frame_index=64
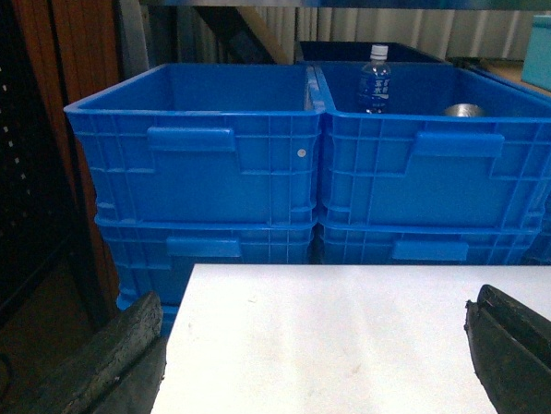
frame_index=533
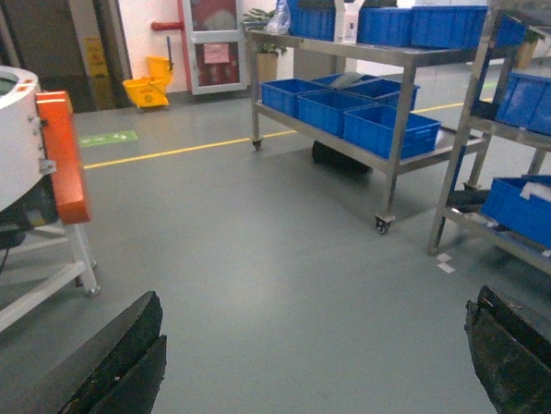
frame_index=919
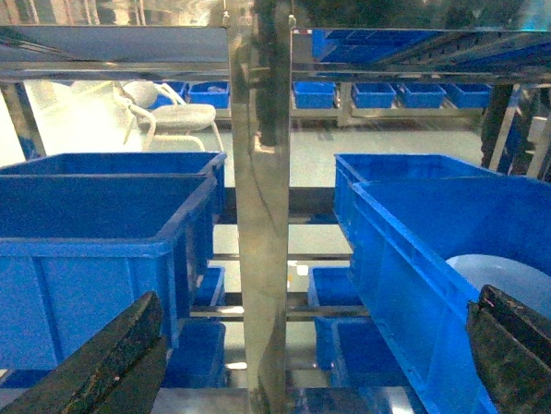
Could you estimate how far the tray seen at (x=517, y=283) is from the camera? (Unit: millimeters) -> 554
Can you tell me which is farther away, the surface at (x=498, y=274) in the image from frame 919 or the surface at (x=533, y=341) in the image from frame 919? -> surface at (x=498, y=274) in the image from frame 919
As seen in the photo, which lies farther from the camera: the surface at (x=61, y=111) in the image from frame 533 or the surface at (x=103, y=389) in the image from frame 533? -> surface at (x=61, y=111) in the image from frame 533
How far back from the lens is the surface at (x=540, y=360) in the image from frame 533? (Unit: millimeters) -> 74
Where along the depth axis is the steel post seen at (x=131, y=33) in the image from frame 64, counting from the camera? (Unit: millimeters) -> 723
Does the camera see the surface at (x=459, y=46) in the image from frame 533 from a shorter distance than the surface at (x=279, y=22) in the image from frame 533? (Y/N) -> Y.
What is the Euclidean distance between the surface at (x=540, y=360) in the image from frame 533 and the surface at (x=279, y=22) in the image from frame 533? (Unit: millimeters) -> 2584
